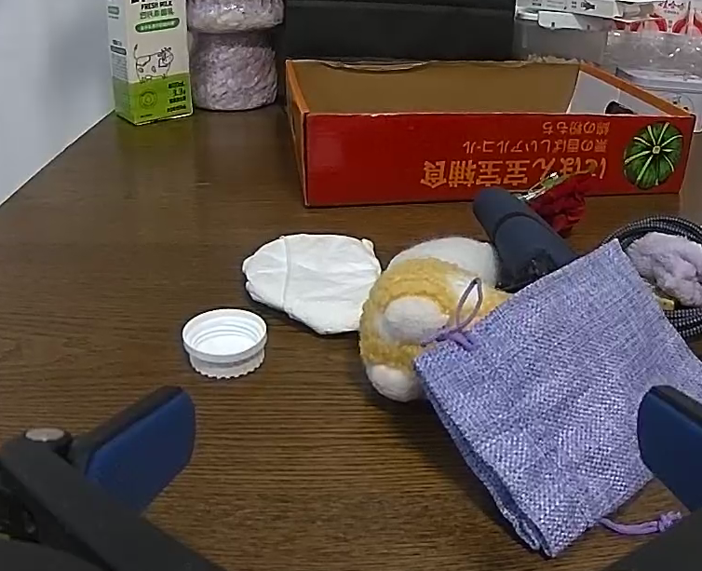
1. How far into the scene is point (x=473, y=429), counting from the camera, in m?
0.244
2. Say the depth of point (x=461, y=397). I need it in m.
0.250
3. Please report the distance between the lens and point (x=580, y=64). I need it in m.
0.711
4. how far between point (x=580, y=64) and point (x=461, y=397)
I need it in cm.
58.1
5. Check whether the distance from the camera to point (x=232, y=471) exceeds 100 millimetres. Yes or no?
yes
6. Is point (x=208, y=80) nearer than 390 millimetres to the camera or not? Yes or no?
no
